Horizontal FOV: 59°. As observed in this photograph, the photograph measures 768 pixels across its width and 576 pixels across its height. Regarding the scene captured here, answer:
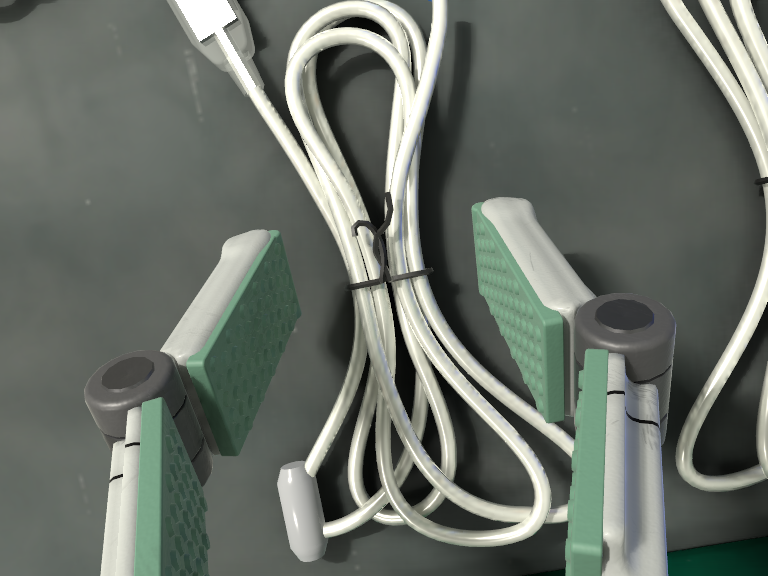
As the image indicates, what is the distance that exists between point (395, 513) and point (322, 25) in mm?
132

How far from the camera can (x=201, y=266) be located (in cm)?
19.5

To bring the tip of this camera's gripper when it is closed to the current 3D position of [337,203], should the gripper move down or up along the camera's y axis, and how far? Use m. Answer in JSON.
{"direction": "up", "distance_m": 0.020}

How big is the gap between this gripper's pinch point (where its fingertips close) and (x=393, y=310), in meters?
0.04

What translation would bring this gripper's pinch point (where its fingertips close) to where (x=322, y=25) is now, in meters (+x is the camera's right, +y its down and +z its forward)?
(-0.016, -0.067, 0.022)

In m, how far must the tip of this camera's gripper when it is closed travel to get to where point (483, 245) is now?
0.03

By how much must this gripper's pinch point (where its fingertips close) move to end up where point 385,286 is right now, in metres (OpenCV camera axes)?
(0.001, 0.001, 0.021)

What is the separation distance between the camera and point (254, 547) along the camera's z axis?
200 millimetres

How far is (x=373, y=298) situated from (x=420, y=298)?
14mm

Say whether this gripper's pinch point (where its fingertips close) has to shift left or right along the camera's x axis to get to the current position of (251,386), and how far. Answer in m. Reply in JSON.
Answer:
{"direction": "left", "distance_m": 0.027}

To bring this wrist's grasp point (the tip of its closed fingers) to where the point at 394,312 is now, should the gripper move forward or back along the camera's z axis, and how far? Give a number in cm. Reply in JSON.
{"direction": "forward", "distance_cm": 3.4}

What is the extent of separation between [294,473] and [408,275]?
63 millimetres

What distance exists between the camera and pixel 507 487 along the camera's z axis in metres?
0.19

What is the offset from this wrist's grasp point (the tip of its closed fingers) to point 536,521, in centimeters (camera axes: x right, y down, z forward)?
(3.9, 6.1, 1.4)

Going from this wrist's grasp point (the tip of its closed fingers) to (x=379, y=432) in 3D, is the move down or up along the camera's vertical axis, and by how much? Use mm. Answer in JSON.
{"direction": "down", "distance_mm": 40}

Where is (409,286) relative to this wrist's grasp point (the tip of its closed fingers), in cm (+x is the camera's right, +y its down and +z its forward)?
(0.7, 0.1, 2.0)

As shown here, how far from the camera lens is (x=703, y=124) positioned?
0.18 m

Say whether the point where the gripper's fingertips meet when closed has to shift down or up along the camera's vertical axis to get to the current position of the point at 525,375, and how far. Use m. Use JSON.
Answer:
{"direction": "down", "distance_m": 0.019}

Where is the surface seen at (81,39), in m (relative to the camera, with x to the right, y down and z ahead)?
(-0.086, -0.070, 0.194)

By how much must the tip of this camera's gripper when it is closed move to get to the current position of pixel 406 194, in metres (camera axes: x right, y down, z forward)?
(0.006, -0.023, 0.020)
